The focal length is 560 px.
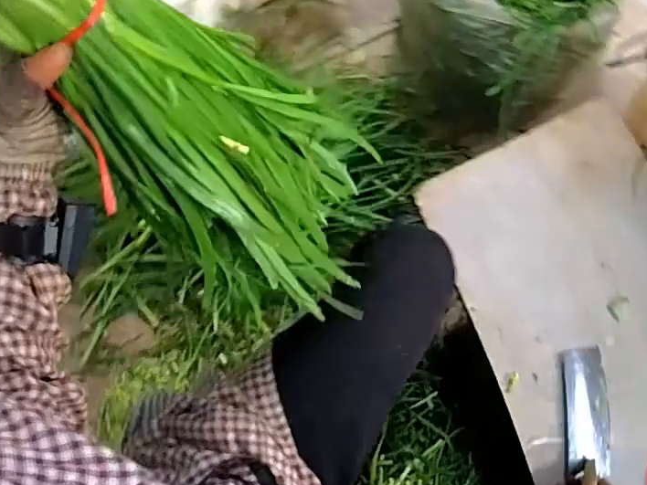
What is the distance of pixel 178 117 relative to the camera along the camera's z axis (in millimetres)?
337

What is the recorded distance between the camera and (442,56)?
1.094 meters

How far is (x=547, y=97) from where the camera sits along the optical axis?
113.1cm

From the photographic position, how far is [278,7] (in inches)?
45.80

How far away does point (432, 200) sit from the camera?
75.5cm

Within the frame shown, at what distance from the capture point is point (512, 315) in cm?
72.3

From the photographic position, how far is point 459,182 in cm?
76.7

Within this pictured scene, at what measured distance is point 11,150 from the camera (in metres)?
0.325

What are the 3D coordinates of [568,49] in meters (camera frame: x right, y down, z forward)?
(0.502, -0.337, 0.978)

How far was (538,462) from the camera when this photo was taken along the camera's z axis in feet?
2.201
